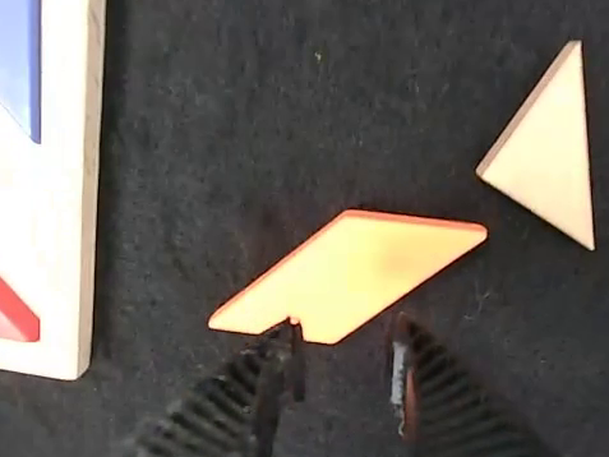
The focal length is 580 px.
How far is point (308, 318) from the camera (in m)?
0.153
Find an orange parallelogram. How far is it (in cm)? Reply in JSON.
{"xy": [350, 275], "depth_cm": 14.5}
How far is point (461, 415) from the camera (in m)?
0.099
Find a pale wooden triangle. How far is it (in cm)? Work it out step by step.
Position in the image: (550, 155)
Edges: (488, 151), (587, 145)
Apparent size = sqrt((587 - 488)**2 + (151 - 145)**2) = 99 px
Physical size ~ 2.2 cm
Depth = focal length * physical size / apparent size = 580 * 2.2 / 99 = 12.9 cm
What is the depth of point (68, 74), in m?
0.131
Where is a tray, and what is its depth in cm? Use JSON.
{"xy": [70, 170], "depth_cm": 14.0}
